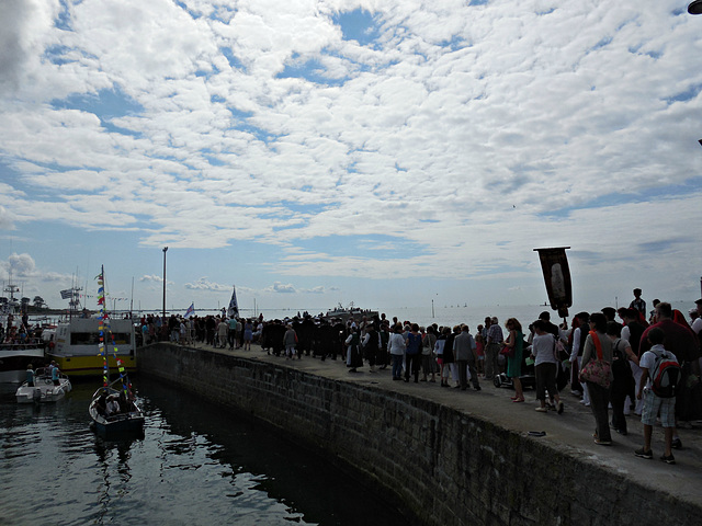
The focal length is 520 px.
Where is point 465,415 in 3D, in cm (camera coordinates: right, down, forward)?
(190, 254, 859)

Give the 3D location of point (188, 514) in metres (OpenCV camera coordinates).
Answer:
(-3.59, 5.55, 11.43)

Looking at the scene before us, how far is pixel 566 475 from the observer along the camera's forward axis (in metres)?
6.15

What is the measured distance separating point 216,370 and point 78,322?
14165 mm

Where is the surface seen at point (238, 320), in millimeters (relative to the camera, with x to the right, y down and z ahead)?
(-6513, 3336, 30016)

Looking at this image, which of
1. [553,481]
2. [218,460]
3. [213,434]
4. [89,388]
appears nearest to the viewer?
[553,481]

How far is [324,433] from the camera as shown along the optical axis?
14.7 metres

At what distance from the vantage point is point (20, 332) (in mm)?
42656

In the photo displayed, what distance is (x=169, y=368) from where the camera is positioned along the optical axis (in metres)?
30.7

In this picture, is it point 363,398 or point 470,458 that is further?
point 363,398

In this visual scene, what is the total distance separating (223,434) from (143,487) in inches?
206

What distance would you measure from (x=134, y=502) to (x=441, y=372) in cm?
806

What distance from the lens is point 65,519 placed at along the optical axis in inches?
441

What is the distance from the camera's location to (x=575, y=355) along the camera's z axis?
9.59 meters

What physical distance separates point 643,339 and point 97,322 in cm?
3353

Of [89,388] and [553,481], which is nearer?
[553,481]

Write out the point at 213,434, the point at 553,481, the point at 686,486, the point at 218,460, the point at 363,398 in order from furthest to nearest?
the point at 213,434 > the point at 218,460 > the point at 363,398 > the point at 553,481 > the point at 686,486

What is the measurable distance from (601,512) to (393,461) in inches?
240

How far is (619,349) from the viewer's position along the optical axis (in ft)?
24.4

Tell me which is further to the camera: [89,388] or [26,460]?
[89,388]

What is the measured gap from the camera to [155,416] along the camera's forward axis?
73.0ft

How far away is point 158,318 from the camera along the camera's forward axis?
3828cm

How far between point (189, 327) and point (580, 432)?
93.8ft
